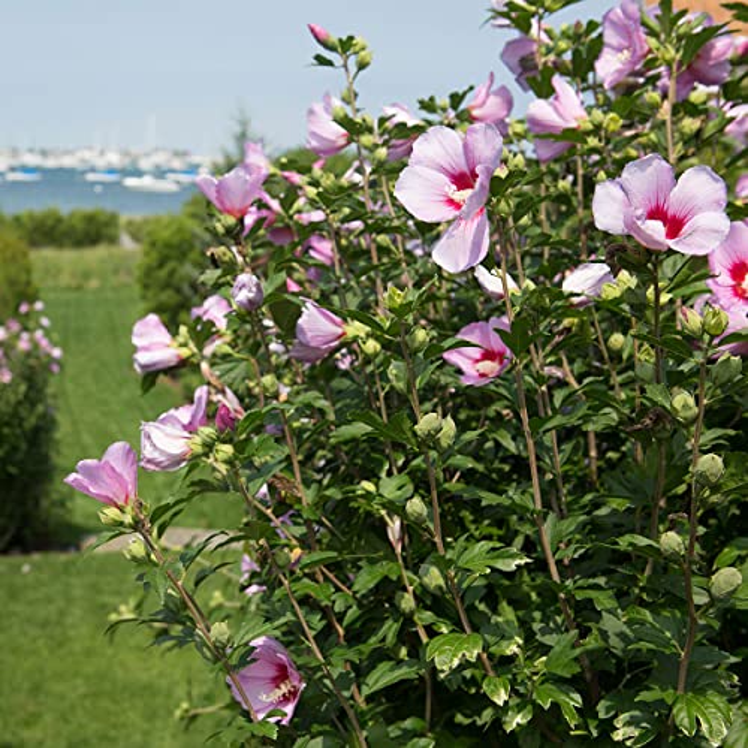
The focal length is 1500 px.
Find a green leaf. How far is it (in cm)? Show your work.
Pixel: (389, 675)
Edges: (362, 687), (421, 664)
Size in the image = √((421 − 362)² + (687 − 664)²) = 63 px
Actual size ≈ 4.4 cm
Depth = focal length × actual size / size in the image = 1500 × 4.4 / 63 = 104.8 cm
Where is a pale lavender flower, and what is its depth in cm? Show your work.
Pixel: (664, 207)
Edges: (594, 196), (729, 220)
Size in the image = √((729 − 594)² + (220 − 196)²) = 137 px
Actual size ≈ 9.2 cm
Depth = focal length × actual size / size in the image = 1500 × 9.2 / 137 = 100.7 cm
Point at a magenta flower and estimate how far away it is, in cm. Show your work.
Pixel: (452, 189)
Edges: (452, 130), (454, 271)
Size in the image = √((454 − 452)² + (271 − 130)²) = 141 px
Actual size ≈ 9.6 cm
Depth = focal length × actual size / size in the image = 1500 × 9.6 / 141 = 102.1 cm
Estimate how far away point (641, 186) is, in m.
1.01
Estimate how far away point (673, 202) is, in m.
1.01
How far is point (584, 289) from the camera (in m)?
1.04
